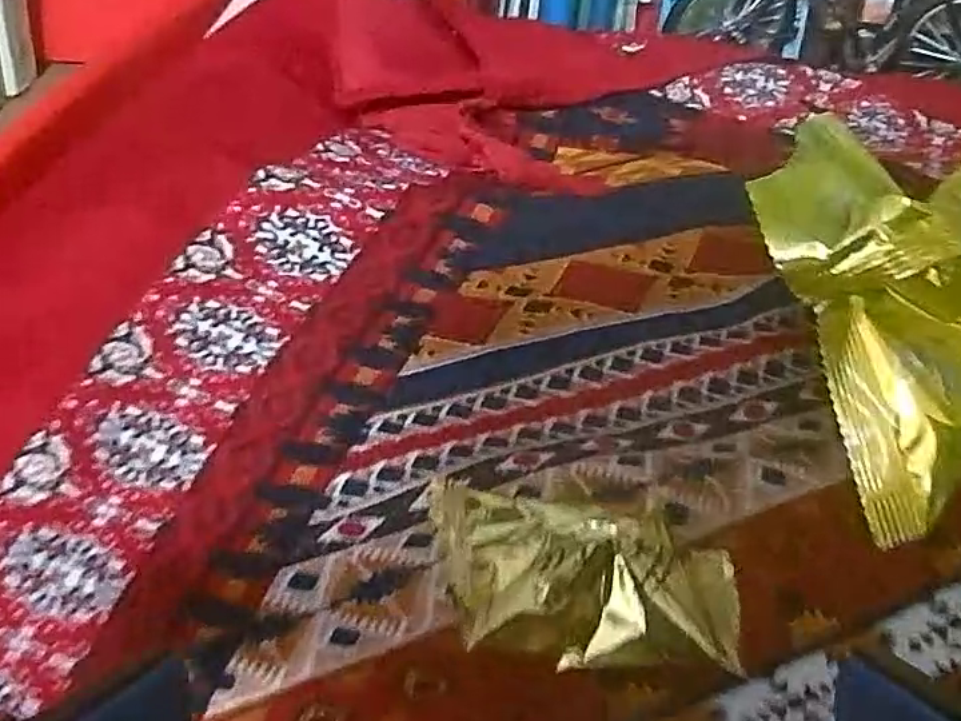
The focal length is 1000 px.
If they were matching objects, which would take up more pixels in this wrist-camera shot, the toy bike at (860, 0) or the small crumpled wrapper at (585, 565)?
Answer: the small crumpled wrapper
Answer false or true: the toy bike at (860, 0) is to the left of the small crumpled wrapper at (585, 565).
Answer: false
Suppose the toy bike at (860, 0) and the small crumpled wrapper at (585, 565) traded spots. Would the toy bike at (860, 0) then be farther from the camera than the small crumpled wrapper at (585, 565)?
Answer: no
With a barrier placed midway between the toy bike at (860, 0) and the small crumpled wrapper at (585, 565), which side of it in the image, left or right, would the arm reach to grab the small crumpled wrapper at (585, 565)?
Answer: left
